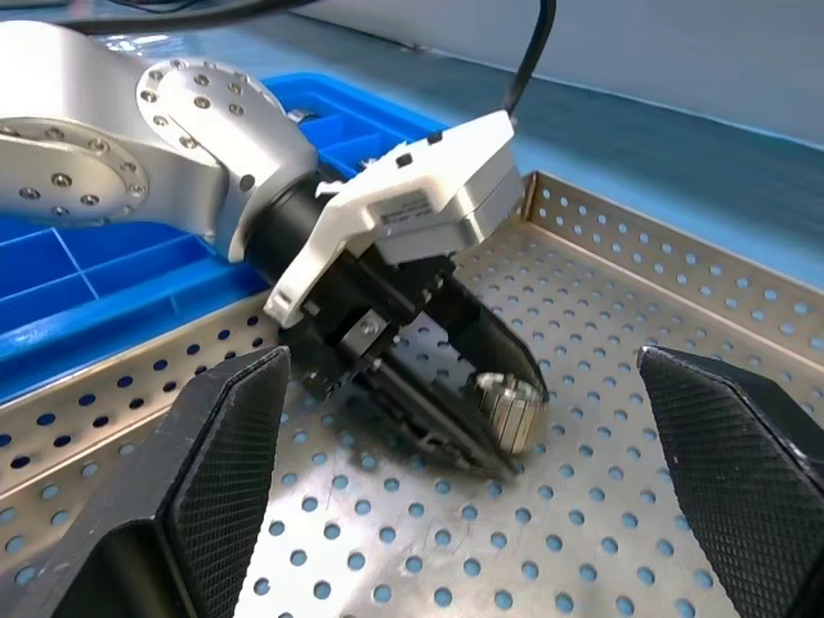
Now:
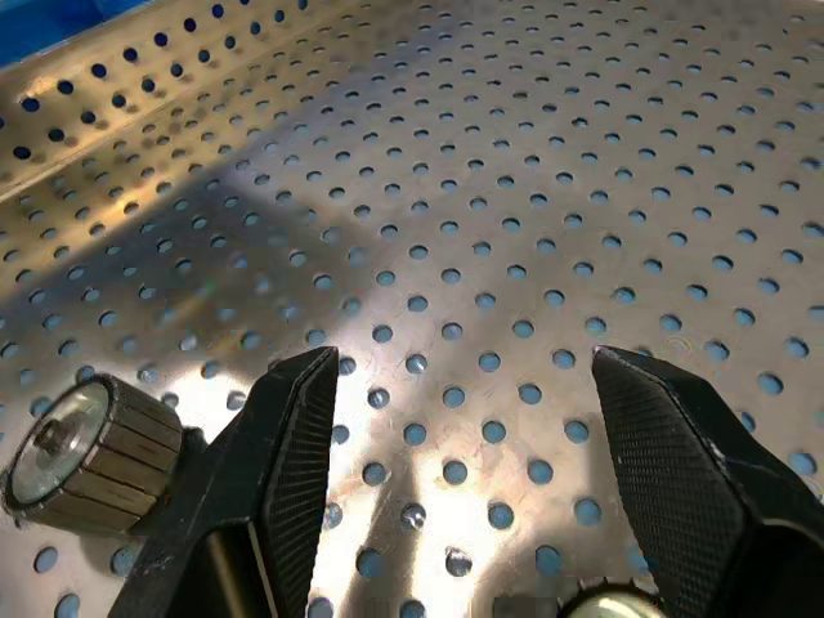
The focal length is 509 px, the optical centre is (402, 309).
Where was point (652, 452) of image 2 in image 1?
on the gripper
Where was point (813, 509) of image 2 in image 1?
on the gripper
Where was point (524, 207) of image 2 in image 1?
[576, 583]
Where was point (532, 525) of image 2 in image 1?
out of view
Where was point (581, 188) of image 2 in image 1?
[629, 563]
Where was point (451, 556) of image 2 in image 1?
out of view
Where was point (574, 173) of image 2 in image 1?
[620, 541]
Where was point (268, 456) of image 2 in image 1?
on the gripper
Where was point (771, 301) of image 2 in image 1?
out of view
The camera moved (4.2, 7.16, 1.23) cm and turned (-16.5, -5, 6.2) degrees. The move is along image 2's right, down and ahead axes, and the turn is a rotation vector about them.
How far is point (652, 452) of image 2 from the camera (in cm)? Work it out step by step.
Same point in image 1: it moves with the camera, so can't triangulate
Depth ≈ 7.9 cm
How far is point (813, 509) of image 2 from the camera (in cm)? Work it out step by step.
Same point in image 1: it moves with the camera, so can't triangulate
Depth ≈ 5.9 cm
